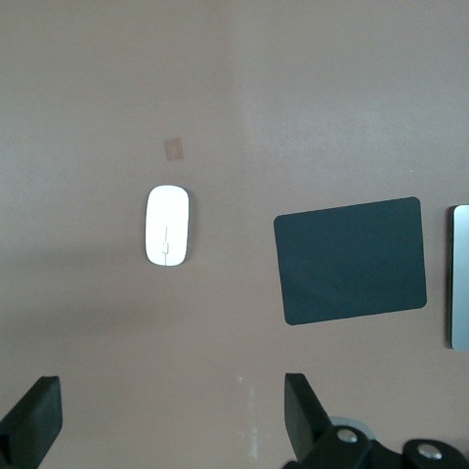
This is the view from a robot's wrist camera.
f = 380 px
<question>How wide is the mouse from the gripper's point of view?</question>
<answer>5.8 cm</answer>
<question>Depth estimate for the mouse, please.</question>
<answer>52.4 cm</answer>
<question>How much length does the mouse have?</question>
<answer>11.2 cm</answer>
